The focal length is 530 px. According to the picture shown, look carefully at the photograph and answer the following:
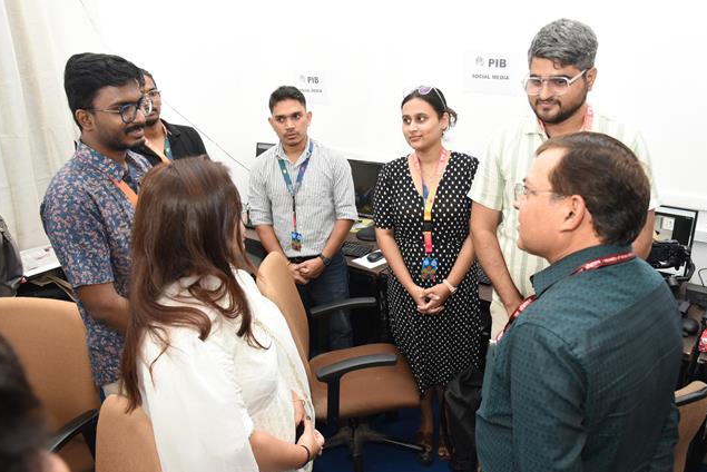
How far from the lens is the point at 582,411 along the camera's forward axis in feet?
3.22

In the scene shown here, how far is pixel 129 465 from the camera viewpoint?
122 centimetres

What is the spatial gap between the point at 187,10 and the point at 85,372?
3177 millimetres

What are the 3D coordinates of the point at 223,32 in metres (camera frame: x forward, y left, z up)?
(4.08, 0.98, 1.53)

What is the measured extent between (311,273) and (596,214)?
1898 mm

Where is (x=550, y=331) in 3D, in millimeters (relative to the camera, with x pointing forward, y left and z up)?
(946, -355, -172)

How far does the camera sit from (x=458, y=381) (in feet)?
7.28

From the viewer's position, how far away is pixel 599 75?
2.63m

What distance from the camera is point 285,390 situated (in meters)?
1.45

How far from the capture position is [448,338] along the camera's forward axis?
2.32m

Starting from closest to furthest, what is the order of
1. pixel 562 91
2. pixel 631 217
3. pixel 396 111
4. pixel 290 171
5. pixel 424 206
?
pixel 631 217 < pixel 562 91 < pixel 424 206 < pixel 290 171 < pixel 396 111

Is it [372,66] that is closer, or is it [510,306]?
[510,306]

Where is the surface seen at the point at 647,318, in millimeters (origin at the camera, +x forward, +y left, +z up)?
(1030, -580, -164)

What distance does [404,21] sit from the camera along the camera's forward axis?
3216 mm

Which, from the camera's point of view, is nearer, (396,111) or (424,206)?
(424,206)

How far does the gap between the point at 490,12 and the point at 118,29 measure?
2746 mm

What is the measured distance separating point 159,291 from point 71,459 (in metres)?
1.08

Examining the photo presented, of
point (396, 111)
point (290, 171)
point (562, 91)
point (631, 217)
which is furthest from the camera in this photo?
point (396, 111)

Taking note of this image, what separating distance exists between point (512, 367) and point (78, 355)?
4.98 feet

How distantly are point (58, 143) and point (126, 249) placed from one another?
7.62 ft

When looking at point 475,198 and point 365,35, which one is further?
point 365,35

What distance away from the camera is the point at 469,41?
3003 millimetres

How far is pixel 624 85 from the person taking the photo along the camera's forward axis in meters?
2.58
